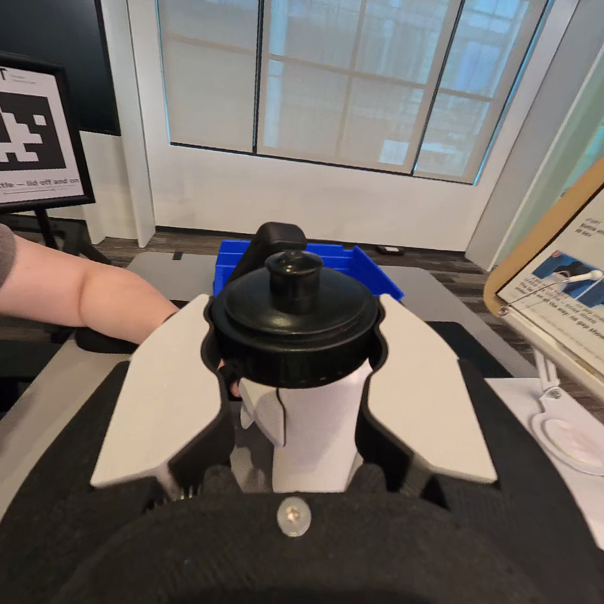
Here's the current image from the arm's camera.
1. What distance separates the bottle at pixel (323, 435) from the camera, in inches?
Close to 8.3 in.
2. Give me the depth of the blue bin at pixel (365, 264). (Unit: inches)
Around 23.1 in.
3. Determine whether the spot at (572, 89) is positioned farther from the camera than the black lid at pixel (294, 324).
yep
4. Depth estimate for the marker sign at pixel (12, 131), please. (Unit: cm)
I'd estimate 65.4 cm.
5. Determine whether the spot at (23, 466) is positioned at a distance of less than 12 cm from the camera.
nope
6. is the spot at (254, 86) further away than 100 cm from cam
yep
